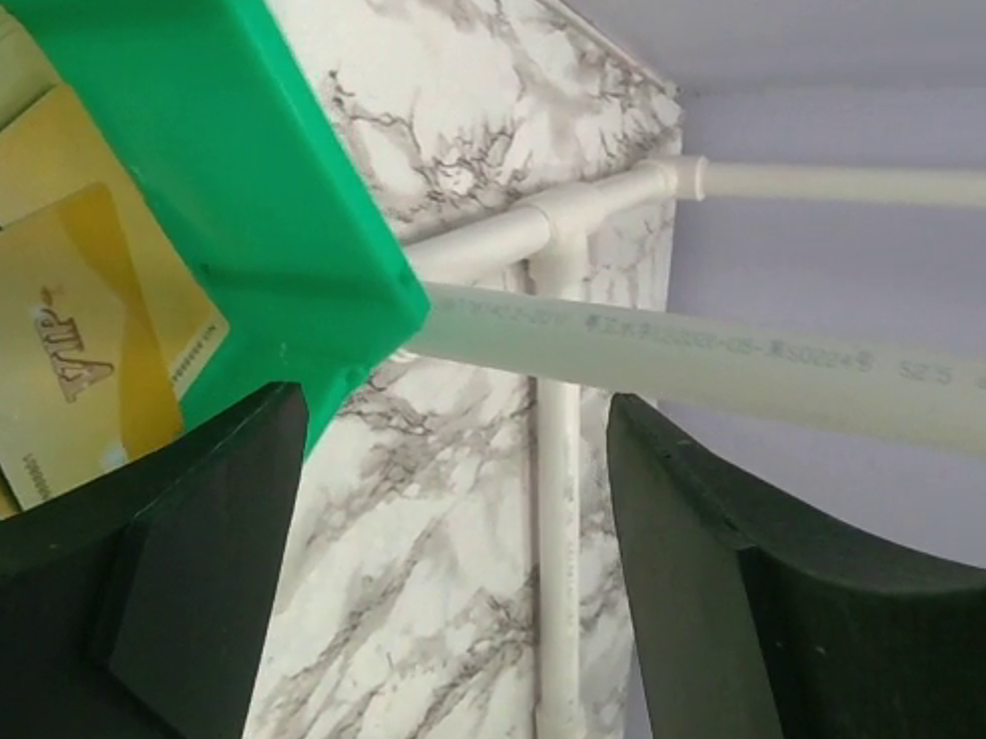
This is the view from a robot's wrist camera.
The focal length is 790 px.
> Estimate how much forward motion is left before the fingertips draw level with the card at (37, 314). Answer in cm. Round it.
4 centimeters along the approach axis.
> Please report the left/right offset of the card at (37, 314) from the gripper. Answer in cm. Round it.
Probably 11 centimeters left.
